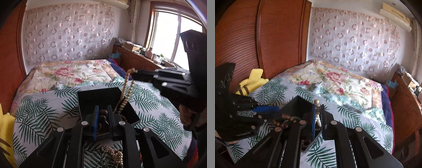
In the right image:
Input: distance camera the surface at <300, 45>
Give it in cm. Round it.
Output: 115 centimetres.
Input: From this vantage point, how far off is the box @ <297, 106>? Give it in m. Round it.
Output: 0.27 metres.
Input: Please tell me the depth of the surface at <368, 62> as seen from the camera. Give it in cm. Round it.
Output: 155 centimetres.
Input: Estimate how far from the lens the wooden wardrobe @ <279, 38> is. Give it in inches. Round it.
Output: 30 inches.
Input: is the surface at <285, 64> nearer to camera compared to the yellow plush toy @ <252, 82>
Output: No.
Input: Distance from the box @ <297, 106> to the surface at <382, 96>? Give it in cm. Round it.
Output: 110 centimetres.
